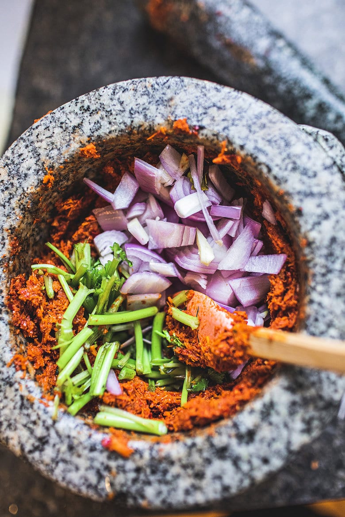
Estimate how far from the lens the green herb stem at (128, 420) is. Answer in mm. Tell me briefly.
231 mm or so.

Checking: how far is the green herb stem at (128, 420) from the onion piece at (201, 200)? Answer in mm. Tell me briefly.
About 97 mm apart.

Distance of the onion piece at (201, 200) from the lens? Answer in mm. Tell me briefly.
241 mm, roughly.

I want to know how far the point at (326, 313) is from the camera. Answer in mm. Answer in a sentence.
It's 212 mm away.

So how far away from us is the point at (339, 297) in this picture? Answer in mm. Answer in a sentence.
It's 213 mm away.

